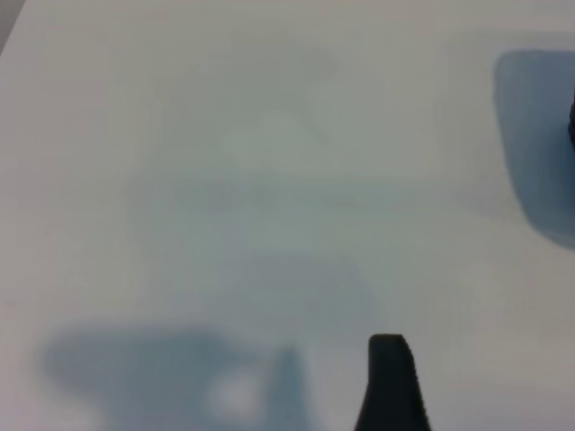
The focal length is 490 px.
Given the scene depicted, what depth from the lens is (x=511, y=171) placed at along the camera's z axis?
1.109 ft

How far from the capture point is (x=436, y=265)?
0.992 ft

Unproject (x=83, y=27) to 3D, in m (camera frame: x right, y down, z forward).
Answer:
(-0.165, -0.153, 0.404)

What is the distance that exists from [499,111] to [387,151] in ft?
0.315

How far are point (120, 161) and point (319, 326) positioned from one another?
175mm

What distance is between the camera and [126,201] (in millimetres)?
324

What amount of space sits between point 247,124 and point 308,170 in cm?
5.9

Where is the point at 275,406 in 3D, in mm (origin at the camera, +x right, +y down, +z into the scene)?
(-6, 99, 261)

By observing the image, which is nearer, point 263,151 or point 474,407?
point 474,407

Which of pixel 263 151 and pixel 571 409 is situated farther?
pixel 263 151

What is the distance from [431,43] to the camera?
0.401 m

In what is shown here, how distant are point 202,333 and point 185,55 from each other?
0.225 m

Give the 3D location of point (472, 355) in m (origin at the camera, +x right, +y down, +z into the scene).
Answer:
(0.102, 0.077, 0.275)

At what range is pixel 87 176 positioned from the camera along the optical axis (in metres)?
0.333

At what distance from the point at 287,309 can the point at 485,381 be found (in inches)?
4.46

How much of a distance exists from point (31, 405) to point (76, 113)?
19.9cm

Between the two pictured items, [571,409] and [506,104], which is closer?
[571,409]

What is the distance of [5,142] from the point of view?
34.6cm

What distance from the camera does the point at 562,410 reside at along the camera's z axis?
26.0 centimetres

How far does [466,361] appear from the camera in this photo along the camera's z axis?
27.3 cm

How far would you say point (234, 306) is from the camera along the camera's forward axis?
0.947 ft
